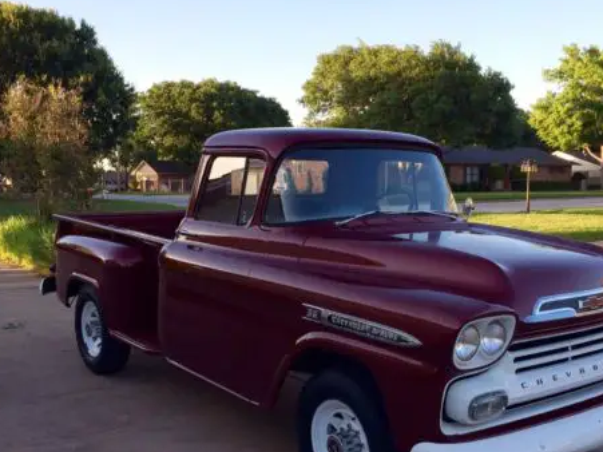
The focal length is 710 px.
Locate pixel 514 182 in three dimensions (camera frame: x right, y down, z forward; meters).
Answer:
(19.23, -3.92, 63.37)

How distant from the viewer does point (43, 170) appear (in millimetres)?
13727

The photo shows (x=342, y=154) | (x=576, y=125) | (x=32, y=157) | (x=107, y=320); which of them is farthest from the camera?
(x=576, y=125)

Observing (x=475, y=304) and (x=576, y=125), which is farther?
(x=576, y=125)

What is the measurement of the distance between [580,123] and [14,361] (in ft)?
154

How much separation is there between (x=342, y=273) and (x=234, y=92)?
7107cm

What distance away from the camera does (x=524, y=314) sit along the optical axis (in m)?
3.15

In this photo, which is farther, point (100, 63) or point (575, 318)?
point (100, 63)

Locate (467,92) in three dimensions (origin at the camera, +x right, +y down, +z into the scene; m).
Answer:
(12.16, -9.73, 51.71)

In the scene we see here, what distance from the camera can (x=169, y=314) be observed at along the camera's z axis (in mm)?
4732

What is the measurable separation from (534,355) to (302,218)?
1.53m

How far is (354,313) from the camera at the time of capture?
3277mm

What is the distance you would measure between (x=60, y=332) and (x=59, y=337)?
26 cm

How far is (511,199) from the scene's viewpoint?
40.2 m

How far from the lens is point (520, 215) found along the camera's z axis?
2454cm

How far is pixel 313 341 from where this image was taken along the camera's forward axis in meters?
3.46

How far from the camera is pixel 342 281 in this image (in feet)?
11.4

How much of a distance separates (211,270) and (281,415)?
1380 millimetres

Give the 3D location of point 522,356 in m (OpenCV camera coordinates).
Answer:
(1.00, 0.59, 3.16)

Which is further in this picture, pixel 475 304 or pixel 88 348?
pixel 88 348

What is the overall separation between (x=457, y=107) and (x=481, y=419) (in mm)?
50659

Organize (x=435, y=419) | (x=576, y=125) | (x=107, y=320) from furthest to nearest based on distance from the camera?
(x=576, y=125) → (x=107, y=320) → (x=435, y=419)

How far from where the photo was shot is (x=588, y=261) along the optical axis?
3.62 metres
